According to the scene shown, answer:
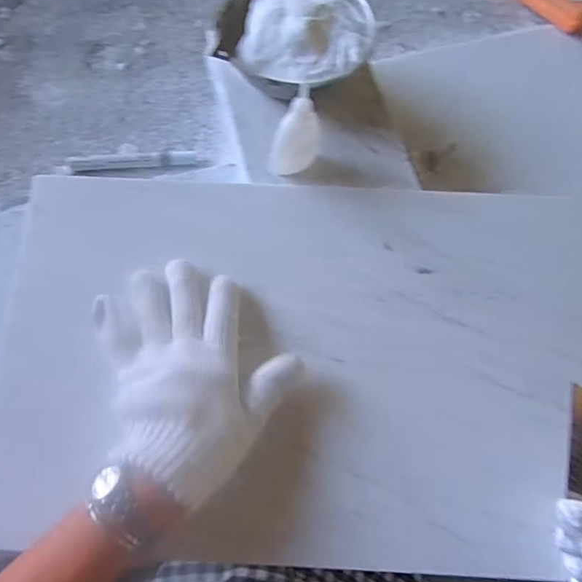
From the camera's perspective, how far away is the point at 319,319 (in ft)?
1.40

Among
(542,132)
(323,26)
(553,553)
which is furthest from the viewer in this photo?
(542,132)

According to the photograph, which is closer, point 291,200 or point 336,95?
point 291,200

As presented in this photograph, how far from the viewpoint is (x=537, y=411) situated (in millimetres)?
402

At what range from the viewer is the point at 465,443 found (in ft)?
1.32

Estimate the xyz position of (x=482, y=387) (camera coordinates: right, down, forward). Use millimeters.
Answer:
(148, 77, 411)

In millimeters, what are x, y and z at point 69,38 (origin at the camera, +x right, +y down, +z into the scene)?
(-277, -315, 607)

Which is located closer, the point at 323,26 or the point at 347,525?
the point at 347,525

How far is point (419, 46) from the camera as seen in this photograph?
65.9cm

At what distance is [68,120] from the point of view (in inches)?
22.38

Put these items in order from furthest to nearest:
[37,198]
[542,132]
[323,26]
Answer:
[542,132] → [323,26] → [37,198]

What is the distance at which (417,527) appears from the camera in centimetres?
38.2

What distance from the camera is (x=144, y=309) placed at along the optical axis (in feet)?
1.25

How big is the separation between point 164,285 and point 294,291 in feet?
0.36

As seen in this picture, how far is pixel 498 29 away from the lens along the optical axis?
26.28 inches

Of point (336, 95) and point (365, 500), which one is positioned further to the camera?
point (336, 95)

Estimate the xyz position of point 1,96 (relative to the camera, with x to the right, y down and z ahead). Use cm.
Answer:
(-34.5, -23.1, 56.8)

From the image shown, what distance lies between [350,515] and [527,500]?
12.5 centimetres

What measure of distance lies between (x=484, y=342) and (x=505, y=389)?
0.129 ft

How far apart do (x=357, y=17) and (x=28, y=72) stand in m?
0.39

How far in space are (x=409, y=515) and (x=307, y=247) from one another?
0.23 m

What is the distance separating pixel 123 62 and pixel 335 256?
0.39 metres

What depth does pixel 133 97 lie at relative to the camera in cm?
58.9
